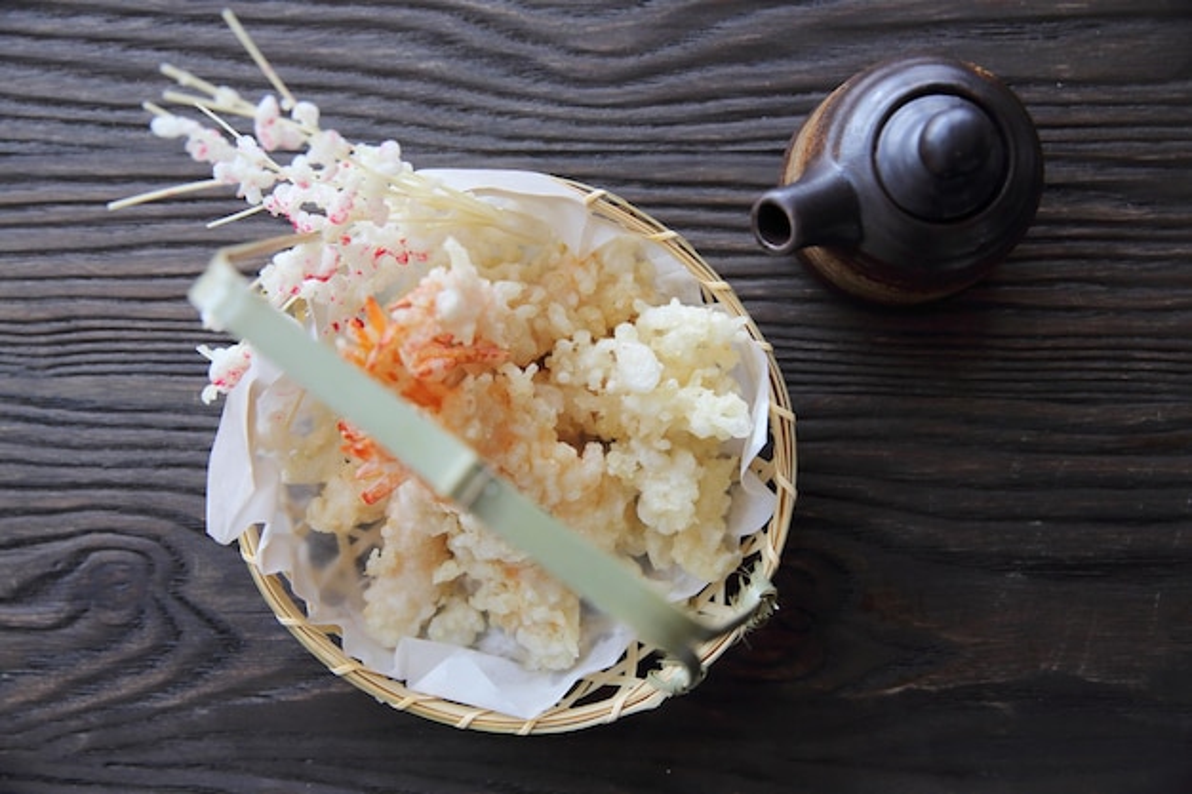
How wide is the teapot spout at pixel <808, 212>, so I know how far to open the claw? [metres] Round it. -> 0.02 metres, roughly.
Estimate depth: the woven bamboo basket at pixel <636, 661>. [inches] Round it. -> About 23 inches from the camera.
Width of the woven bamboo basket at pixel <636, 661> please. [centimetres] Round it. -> Approximately 18 centimetres.
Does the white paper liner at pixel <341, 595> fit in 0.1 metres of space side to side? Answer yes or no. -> No.
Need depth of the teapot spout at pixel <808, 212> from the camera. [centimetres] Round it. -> Approximately 50 centimetres.
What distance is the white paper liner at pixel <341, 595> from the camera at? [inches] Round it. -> Depth: 23 inches.
